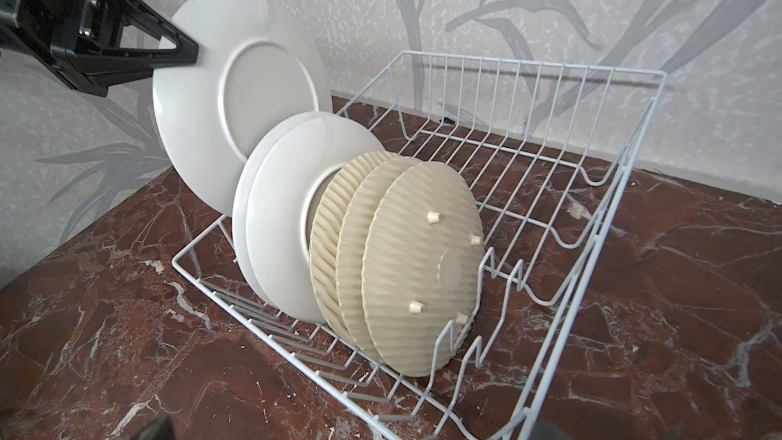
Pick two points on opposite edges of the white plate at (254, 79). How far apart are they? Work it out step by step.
True size ≈ 16.8 cm
Edges: (166, 151), (293, 18)
Apparent size = √((293 - 166)² + (151 - 18)²) = 184 px
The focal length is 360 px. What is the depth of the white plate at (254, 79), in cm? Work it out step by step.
Depth = focal length · true size / apparent size = 360 · 16.8 / 184 = 32.9 cm
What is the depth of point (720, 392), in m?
0.292
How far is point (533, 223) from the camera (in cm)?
43.7
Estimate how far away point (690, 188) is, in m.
0.423
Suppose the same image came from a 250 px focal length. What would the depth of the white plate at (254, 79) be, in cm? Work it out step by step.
Depth = focal length · true size / apparent size = 250 · 16.8 / 184 = 22.8 cm
